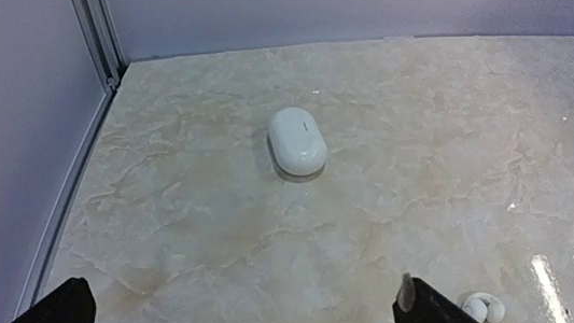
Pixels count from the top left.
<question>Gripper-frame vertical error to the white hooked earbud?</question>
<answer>The gripper-frame vertical offset from the gripper line to the white hooked earbud comes out to 90 millimeters down.</answer>
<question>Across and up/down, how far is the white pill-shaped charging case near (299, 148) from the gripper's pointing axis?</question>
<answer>The sideways and vertical offset from the gripper's axis to the white pill-shaped charging case near (299, 148) is 41 millimeters to the right and 47 millimeters down.</answer>
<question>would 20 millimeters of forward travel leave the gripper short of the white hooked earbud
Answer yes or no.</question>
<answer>yes</answer>
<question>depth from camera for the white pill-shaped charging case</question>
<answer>From the lens, the white pill-shaped charging case is about 269 millimeters away.</answer>
